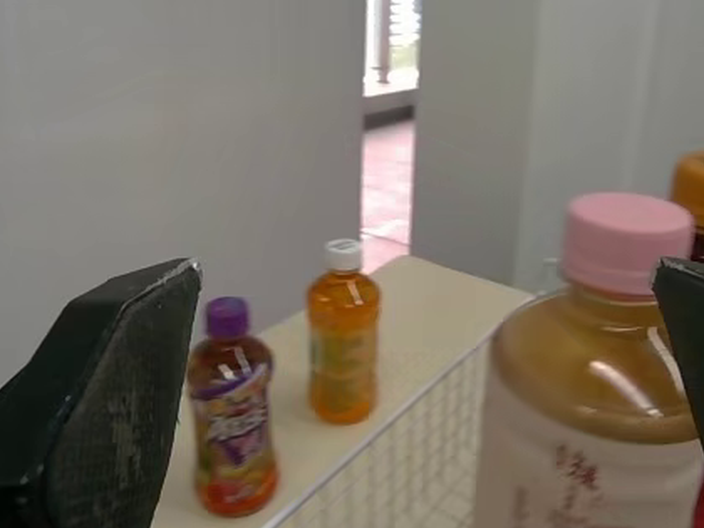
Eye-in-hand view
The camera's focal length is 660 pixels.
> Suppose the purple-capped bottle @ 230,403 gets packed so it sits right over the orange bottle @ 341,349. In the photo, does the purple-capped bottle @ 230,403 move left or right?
Right
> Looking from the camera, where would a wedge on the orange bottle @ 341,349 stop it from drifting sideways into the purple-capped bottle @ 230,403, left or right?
Left
